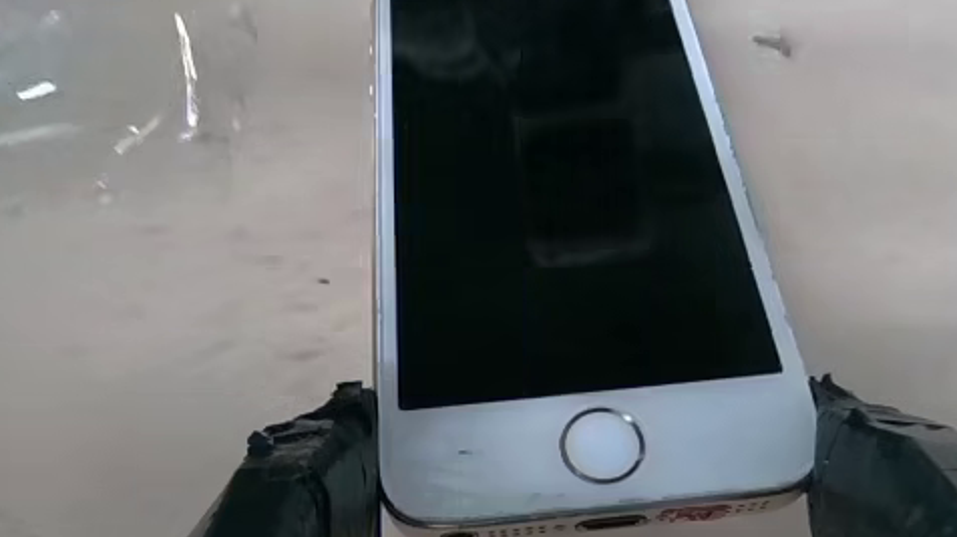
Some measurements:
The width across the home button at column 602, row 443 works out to 10 millimeters.
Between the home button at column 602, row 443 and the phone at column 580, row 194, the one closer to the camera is the home button.
